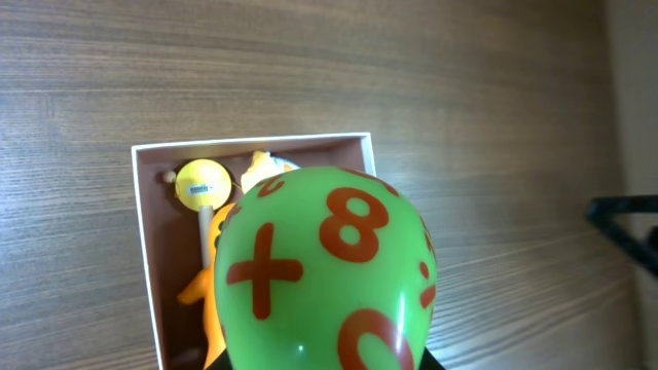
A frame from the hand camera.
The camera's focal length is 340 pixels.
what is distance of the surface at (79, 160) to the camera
Close to 285 millimeters.
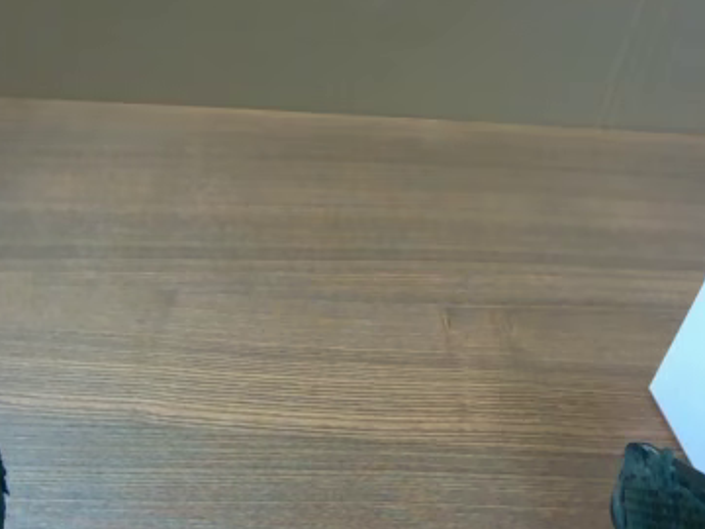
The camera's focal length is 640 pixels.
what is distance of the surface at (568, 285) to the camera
Close to 425 millimeters.
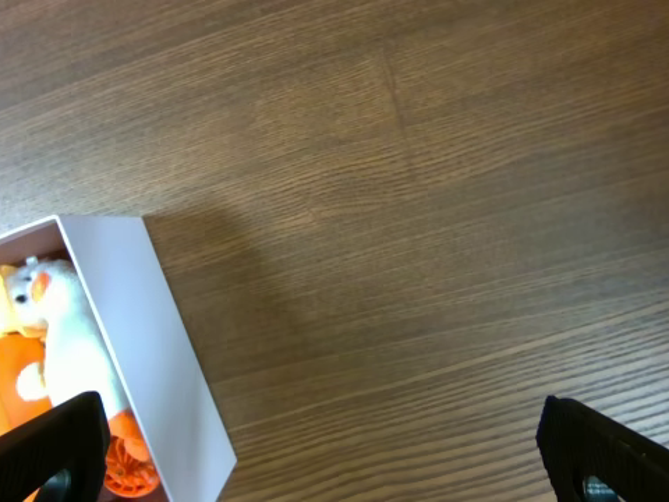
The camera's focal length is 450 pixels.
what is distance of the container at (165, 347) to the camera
Close to 289 millimeters.
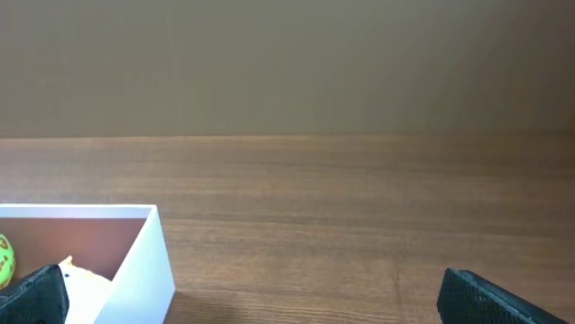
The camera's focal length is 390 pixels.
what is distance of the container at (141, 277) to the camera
Close to 276 millimeters.
